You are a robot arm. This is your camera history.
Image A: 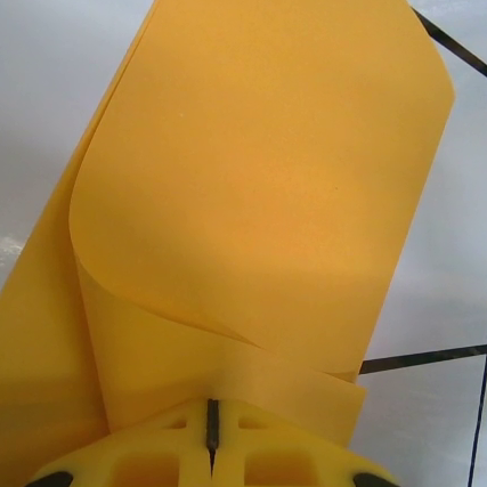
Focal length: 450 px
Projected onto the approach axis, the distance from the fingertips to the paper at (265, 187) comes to 2.6 cm.
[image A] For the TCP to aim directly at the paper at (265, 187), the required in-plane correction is 1.1 cm to the right and 4.2 cm up.
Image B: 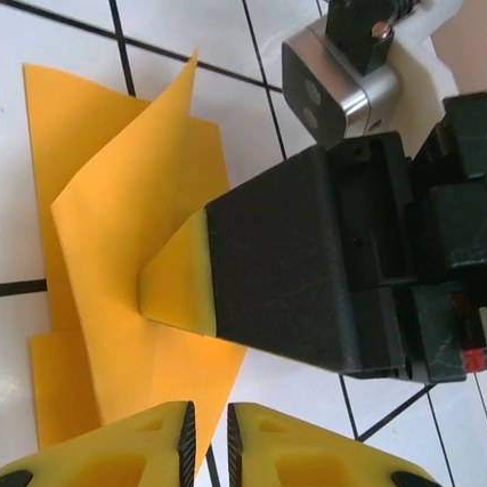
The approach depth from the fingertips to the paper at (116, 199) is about 8.0 cm.
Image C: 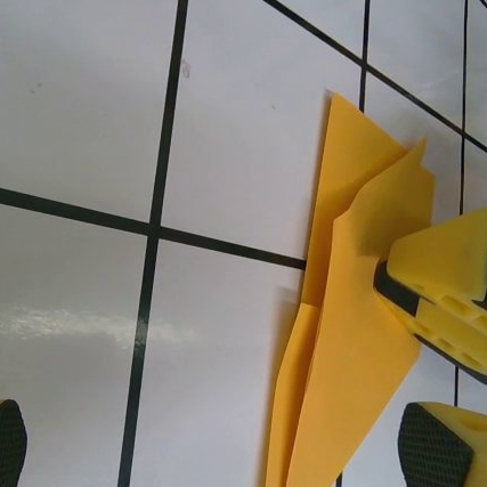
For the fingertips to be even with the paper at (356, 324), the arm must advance 9.3 cm.
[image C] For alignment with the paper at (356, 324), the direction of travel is right.
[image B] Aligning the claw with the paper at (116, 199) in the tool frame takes 3.3 cm to the left and 2.1 cm up.
